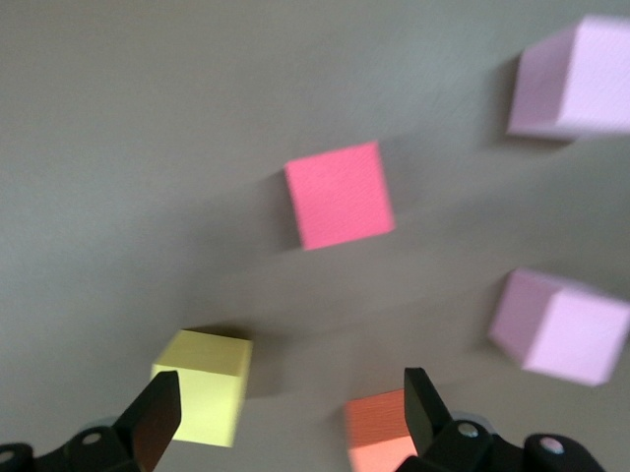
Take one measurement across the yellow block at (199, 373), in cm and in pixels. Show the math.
Actual size ≈ 8.1 cm
Endpoints: (189, 440), (206, 334)
Apparent size = sqrt((206 - 189)^2 + (440 - 334)^2) = 107 px
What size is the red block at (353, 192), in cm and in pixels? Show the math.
Actual size ≈ 6.1 cm
Endpoints: (295, 206), (386, 185)
Apparent size = sqrt((386 - 295)^2 + (206 - 185)^2) = 93 px
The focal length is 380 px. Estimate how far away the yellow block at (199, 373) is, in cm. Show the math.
Distance = focal length * actual size / apparent size = 380 * 8.1 / 107 = 28.8 cm
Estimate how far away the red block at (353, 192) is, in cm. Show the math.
Distance = focal length * actual size / apparent size = 380 * 6.1 / 93 = 24.9 cm
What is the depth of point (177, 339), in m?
0.314
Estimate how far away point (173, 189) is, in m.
0.307
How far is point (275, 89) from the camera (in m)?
0.294
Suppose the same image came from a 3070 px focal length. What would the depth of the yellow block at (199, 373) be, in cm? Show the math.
Distance = focal length * actual size / apparent size = 3070 * 8.1 / 107 = 232.4 cm
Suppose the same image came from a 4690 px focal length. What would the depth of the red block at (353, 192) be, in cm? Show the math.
Distance = focal length * actual size / apparent size = 4690 * 6.1 / 93 = 307.6 cm
